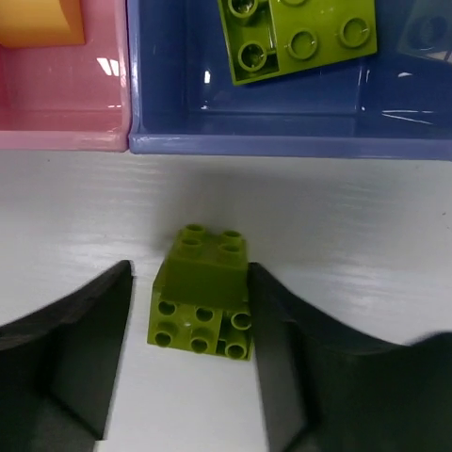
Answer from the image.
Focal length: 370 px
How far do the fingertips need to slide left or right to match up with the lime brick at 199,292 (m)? right 0.004
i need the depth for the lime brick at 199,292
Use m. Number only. 0.143
